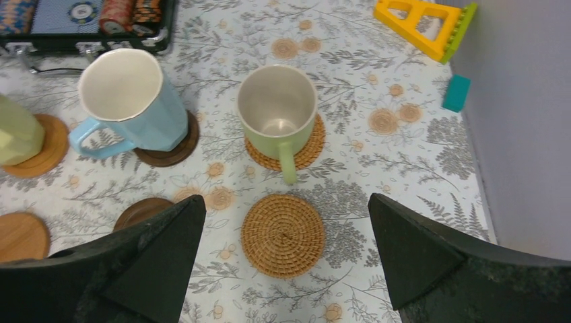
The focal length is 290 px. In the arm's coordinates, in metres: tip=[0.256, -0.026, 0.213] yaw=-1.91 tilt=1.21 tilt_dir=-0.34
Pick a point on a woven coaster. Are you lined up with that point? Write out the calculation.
Woven coaster: pixel (282, 227)
Spot straight below the gripper: (290, 236)
Offset right in the image ≈ -0.010 m
Offset up in the image ≈ 0.011 m
Image right, in the arm's axes = (cos(yaw), sin(yaw)) = (cos(-1.91), sin(-1.91)) = (-0.333, -0.943)
Image up, in the arm's axes = (-sin(yaw), cos(yaw)) = (0.943, -0.333)
Move = offset right × image right + offset up × image up = -0.010 × (-0.333, -0.943) + 0.011 × (0.943, -0.333) = (0.014, 0.006) m
New position = tip + move = (0.256, -0.026) + (0.014, 0.006) = (0.270, -0.020) m
Length of the move = √(0.014² + 0.006²) = 0.015 m
Lined up (within 0.02 m)? 0.015 < 0.02, so yes
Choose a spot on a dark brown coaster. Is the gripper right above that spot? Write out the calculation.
Dark brown coaster: pixel (147, 208)
Spot straight below the gripper: (290, 236)
Offset right in the image ≈ -0.174 m
Offset up in the image ≈ 0.034 m
Image right, in the arm's axes = (cos(yaw), sin(yaw)) = (cos(-1.91), sin(-1.91)) = (-0.333, -0.943)
Image up, in the arm's axes = (-sin(yaw), cos(yaw)) = (0.943, -0.333)
Move = offset right × image right + offset up × image up = -0.174 × (-0.333, -0.943) + 0.034 × (0.943, -0.333) = (0.090, 0.153) m
New position = tip + move = (0.256, -0.026) + (0.090, 0.153) = (0.346, 0.127) m
Length of the move = √(0.090² + 0.153²) = 0.178 m
Lined up (within 0.02 m)? 0.178 ≥ 0.02, so no
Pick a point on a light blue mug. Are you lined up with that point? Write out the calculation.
Light blue mug: pixel (129, 99)
Spot straight below the gripper: (290, 236)
Offset right in the image ≈ -0.171 m
Offset up in the image ≈ 0.137 m
Image right, in the arm's axes = (cos(yaw), sin(yaw)) = (cos(-1.91), sin(-1.91)) = (-0.333, -0.943)
Image up, in the arm's axes = (-sin(yaw), cos(yaw)) = (0.943, -0.333)
Move = offset right × image right + offset up × image up = -0.171 × (-0.333, -0.943) + 0.137 × (0.943, -0.333) = (0.186, 0.116) m
New position = tip + move = (0.256, -0.026) + (0.186, 0.116) = (0.442, 0.090) m
Length of the move = √(0.186² + 0.116²) = 0.219 m
Lined up (within 0.02 m)? 0.219 ≥ 0.02, so no
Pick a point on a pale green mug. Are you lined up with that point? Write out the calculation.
Pale green mug: pixel (276, 92)
Spot straight below the gripper: (290, 236)
Offset right in the image ≈ -0.014 m
Offset up in the image ≈ 0.150 m
Image right, in the arm's axes = (cos(yaw), sin(yaw)) = (cos(-1.91), sin(-1.91)) = (-0.333, -0.943)
Image up, in the arm's axes = (-sin(yaw), cos(yaw)) = (0.943, -0.333)
Move = offset right × image right + offset up × image up = -0.014 × (-0.333, -0.943) + 0.150 × (0.943, -0.333) = (0.146, -0.037) m
New position = tip + move = (0.256, -0.026) + (0.146, -0.037) = (0.402, -0.063) m
Length of the move = √(0.146² + (-0.037)²) = 0.151 m
Lined up (within 0.02 m)? 0.151 ≥ 0.02, so no
